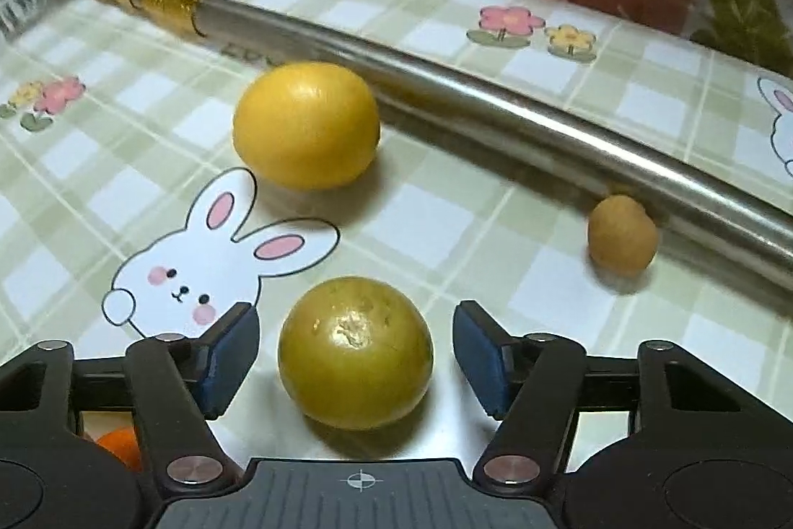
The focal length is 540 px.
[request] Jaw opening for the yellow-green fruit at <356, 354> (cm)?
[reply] 4.5 cm
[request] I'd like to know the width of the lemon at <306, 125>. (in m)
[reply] I'd put it at 0.061 m.
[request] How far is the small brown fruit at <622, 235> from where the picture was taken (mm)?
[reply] Its depth is about 175 mm.
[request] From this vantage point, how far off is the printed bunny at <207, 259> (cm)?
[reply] 21.8 cm or so.
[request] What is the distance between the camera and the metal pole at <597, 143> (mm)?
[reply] Approximately 196 mm.
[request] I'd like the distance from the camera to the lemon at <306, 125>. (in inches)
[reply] The camera is 8.0 in from the lemon at <306, 125>.
